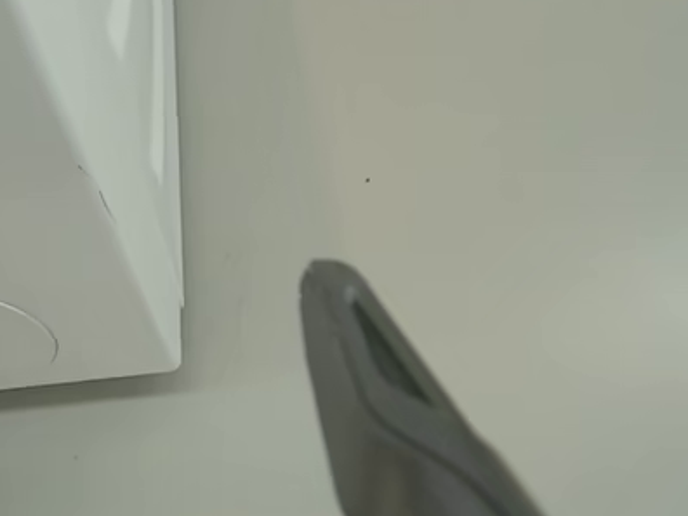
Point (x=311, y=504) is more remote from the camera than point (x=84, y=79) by 14 cm.
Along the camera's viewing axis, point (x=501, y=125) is 57 cm out.
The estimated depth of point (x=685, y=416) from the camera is 46 cm.
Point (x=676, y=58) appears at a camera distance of 59 cm.
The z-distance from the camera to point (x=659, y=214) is 53 cm.
